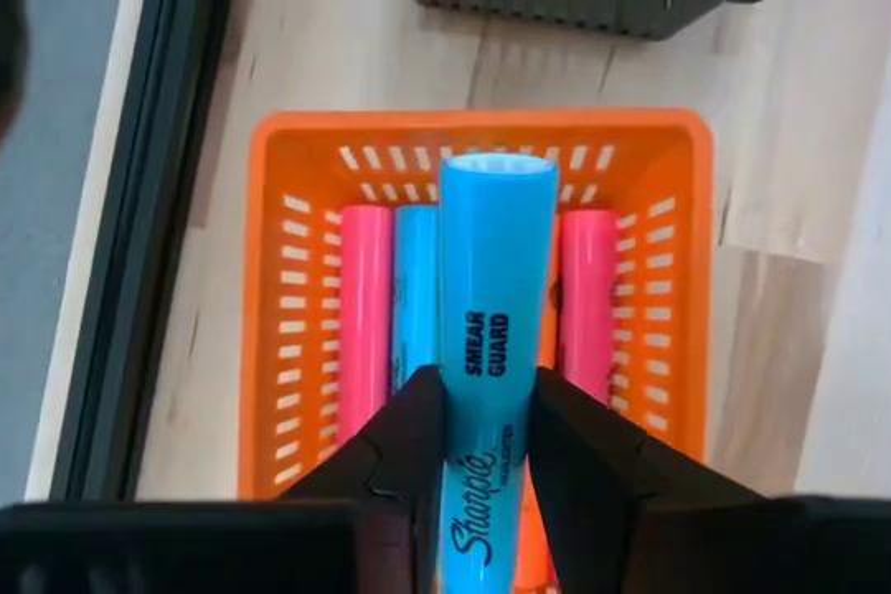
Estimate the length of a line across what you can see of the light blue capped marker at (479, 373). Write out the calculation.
Physical size ~ 1.6 cm
Edge pixels: (440, 371), (534, 376)
Apparent size = sqrt((534 - 440)**2 + (376 - 371)**2) = 94 px
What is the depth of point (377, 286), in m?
0.167
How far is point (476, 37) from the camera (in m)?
0.186
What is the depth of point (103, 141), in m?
0.191
